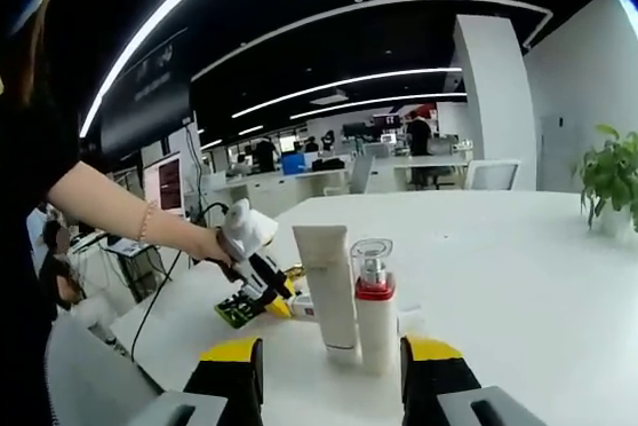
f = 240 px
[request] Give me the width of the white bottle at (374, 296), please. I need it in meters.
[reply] 0.038m
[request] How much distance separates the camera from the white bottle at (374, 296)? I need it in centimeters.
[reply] 22.1cm
